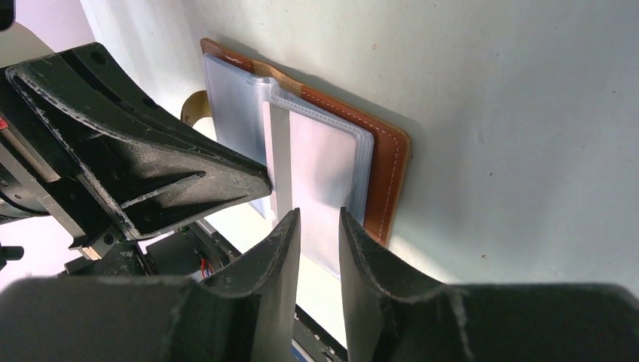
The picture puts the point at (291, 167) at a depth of 16.8 centimetres.
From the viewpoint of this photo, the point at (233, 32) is 18.3 centimetres away.
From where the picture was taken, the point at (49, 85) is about 14.2 centimetres away.
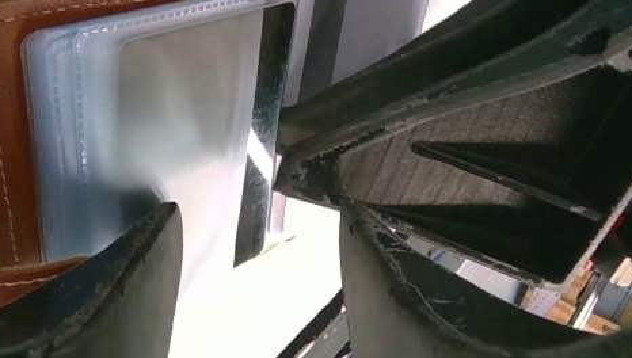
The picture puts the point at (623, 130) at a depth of 15.2 centimetres.
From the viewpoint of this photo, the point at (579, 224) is 15.9 centimetres away.
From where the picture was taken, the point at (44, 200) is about 11.5 centimetres away.
